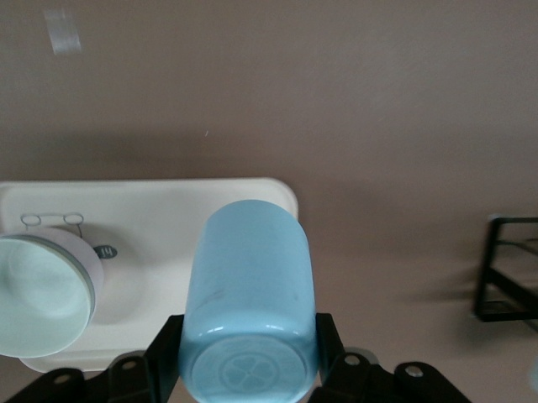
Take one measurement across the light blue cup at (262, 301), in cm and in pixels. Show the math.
True span: about 5.6 cm
Edges: (187, 301), (314, 301)
Apparent span = 314 - 187 = 127 px
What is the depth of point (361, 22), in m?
0.29
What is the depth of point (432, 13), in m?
0.29
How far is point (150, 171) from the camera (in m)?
0.32
